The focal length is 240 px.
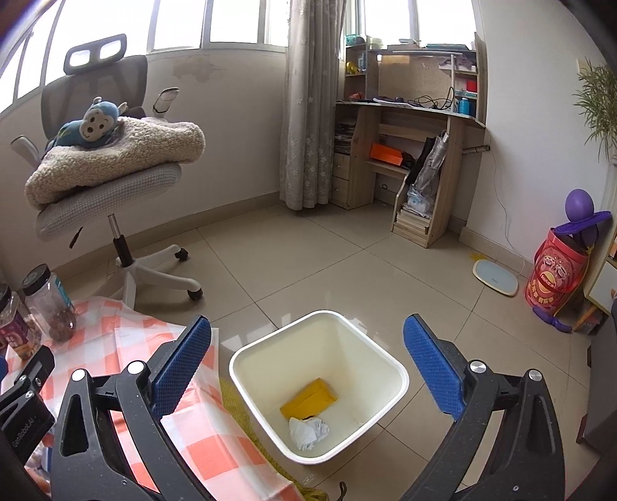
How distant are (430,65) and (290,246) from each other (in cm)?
147.0

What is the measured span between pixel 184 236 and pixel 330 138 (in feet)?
3.427

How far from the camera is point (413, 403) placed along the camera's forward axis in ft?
1.626

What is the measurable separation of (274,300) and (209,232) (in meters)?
0.682

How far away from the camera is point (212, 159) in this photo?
4.037ft

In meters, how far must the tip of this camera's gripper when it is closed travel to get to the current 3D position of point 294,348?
0.331

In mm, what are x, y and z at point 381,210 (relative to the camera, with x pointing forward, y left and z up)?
(1606, -515, 297)

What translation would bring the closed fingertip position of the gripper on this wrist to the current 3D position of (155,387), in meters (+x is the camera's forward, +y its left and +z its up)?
(-0.070, 0.053, -0.009)

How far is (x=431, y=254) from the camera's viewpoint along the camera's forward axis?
3.676ft

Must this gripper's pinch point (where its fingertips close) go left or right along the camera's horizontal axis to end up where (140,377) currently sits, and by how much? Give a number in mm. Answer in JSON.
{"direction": "left", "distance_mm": 59}

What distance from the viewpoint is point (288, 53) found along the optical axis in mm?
990

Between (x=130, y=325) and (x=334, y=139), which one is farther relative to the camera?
(x=334, y=139)

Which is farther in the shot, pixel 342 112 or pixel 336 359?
pixel 342 112

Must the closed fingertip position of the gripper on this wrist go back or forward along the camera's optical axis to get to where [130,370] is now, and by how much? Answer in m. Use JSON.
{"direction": "back", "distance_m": 0.071}

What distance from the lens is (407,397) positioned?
51.2 cm

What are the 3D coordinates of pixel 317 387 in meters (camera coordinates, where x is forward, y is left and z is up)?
(0.523, -0.023, -0.336)

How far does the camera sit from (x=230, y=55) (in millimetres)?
961

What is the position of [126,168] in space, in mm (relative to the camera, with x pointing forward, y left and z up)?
(427, 446, 206)

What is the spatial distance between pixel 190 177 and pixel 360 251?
3.343 ft

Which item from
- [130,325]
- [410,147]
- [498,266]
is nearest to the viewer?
[130,325]

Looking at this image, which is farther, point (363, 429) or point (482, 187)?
point (482, 187)

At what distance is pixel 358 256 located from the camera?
3.634 ft

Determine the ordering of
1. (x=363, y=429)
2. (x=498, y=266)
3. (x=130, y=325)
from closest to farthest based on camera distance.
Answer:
(x=363, y=429) < (x=130, y=325) < (x=498, y=266)

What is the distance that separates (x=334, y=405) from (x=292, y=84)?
1415 mm

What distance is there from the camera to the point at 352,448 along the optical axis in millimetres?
407

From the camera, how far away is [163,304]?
78.3 cm

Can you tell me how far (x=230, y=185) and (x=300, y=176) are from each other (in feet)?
1.434
